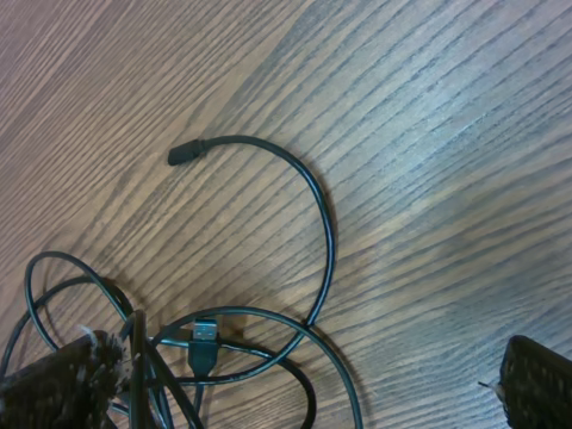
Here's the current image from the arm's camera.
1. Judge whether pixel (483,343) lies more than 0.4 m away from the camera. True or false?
false
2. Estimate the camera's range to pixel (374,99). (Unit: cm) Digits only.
19.6
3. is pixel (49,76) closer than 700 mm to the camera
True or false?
true
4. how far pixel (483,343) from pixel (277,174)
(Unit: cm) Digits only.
14.0
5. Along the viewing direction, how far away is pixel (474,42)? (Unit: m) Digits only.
0.174
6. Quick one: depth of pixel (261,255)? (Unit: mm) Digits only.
232
